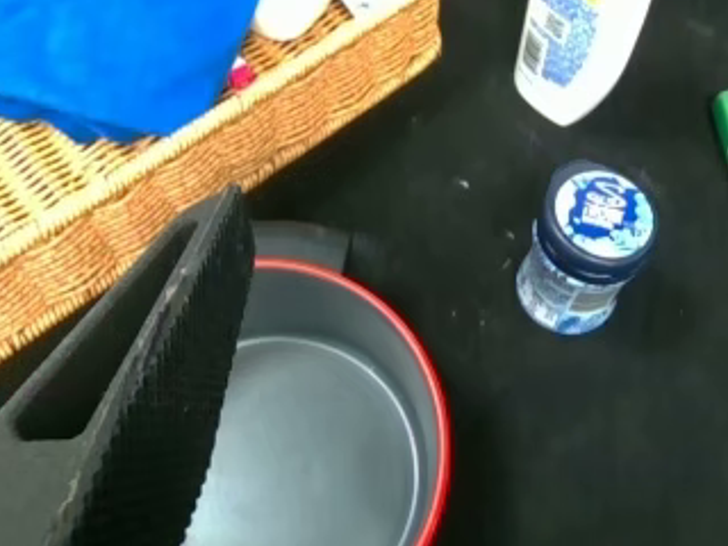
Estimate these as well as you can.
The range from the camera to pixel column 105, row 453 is 8.2 centimetres.
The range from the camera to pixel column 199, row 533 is 31.9 centimetres.
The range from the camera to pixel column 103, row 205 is 32.3 centimetres.
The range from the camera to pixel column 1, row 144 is 39.8 centimetres.
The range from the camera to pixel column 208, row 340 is 11.3 centimetres.
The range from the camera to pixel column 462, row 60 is 41.4 centimetres.
